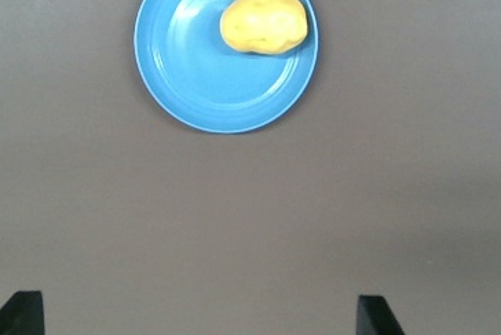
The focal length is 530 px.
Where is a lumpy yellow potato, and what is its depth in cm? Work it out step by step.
Pixel: (266, 24)
Endpoints: (220, 23), (306, 23)
Span in pixels = 306 - 220 = 86 px
Physical span ≈ 8.8 cm
Depth = focal length · physical span / span in pixels = 530 · 8.8 / 86 = 54.2 cm
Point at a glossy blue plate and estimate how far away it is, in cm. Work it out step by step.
Pixel: (216, 88)
Endpoints: (135, 40), (317, 40)
Span in pixels = 317 - 135 = 182 px
Physical span ≈ 19.7 cm
Depth = focal length · physical span / span in pixels = 530 · 19.7 / 182 = 57.4 cm
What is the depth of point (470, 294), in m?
0.612
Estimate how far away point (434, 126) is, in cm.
59.7
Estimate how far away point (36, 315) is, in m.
0.146
